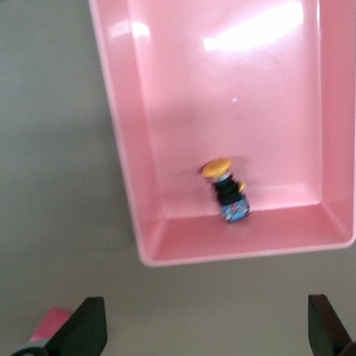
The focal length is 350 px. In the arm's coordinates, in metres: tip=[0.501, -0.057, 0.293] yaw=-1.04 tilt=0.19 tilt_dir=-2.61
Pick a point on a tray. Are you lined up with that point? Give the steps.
Tray: pixel (339, 93)
Spot straight below the gripper: (218, 152)
Gap right in the image: about 0.133 m
Gap up in the image: about 0.077 m
Image right, in the arm's axes = (cos(yaw), sin(yaw)) = (cos(-1.04), sin(-1.04)) = (0.506, -0.862)
Image up, in the arm's axes = (-sin(yaw), cos(yaw)) = (0.862, 0.506)
Move = gap right * image right + gap up * image up = 0.133 * (0.506, -0.862) + 0.077 * (0.862, 0.506) = (0.134, -0.076) m
Target = tip + move = (0.501, -0.057) + (0.134, -0.076) = (0.635, -0.133) m
Length of the move = sqrt(0.134^2 + (-0.076)^2) = 0.154 m
Lined up (within 0.02 m)? 0.154 >= 0.02, so no
